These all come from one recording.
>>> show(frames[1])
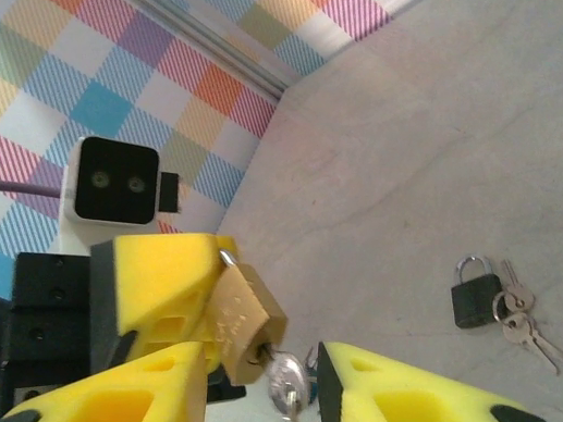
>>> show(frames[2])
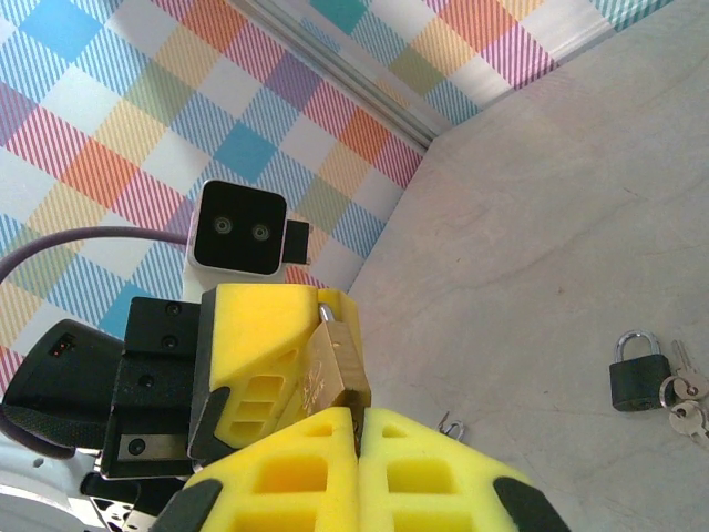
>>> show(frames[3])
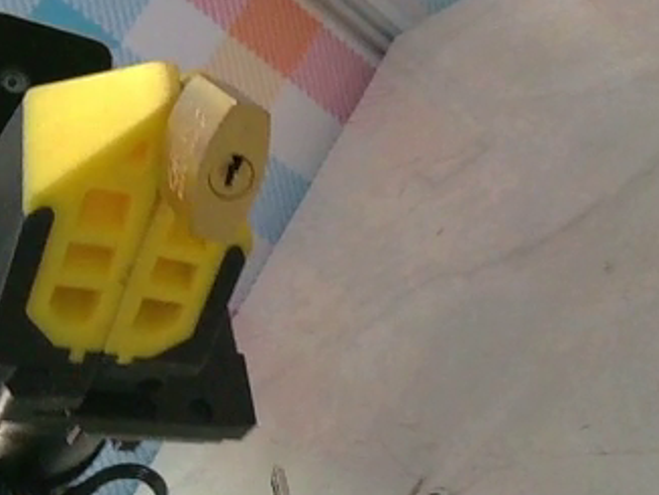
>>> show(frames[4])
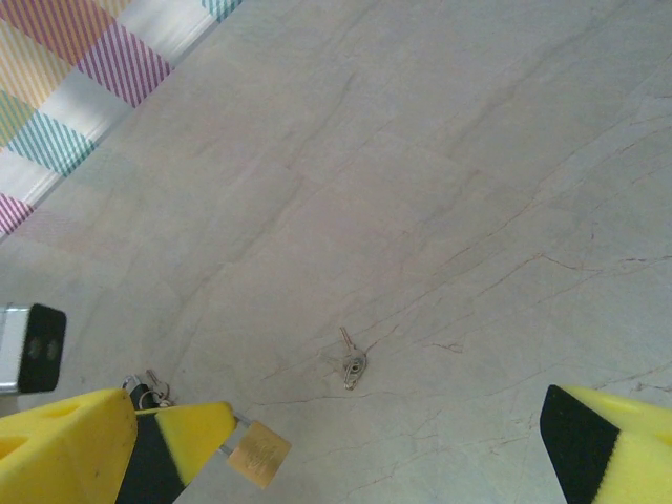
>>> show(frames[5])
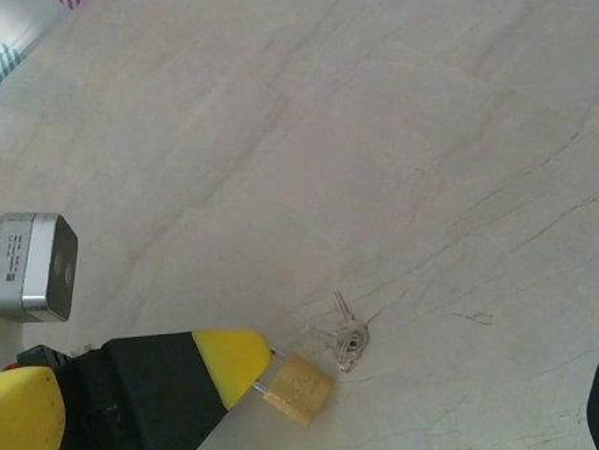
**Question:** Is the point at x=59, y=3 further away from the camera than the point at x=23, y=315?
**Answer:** Yes.

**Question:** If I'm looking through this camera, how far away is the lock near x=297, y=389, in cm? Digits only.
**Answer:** 25

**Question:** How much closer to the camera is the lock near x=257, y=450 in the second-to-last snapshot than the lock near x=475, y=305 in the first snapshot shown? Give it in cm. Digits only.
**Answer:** 7

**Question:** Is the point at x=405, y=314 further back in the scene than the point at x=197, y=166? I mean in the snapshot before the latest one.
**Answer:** No.

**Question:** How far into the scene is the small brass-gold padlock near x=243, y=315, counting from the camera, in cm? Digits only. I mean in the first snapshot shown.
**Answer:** 11

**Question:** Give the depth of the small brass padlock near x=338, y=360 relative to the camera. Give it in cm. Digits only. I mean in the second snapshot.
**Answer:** 10

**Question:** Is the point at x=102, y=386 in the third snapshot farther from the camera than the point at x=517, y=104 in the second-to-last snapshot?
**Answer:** No.

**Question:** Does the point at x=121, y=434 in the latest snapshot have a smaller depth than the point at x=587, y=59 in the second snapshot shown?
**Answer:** Yes.

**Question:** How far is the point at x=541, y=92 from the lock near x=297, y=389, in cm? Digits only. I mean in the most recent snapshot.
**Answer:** 17

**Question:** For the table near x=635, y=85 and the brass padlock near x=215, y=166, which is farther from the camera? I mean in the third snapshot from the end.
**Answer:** table

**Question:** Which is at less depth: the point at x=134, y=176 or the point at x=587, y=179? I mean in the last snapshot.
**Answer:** point at x=587, y=179

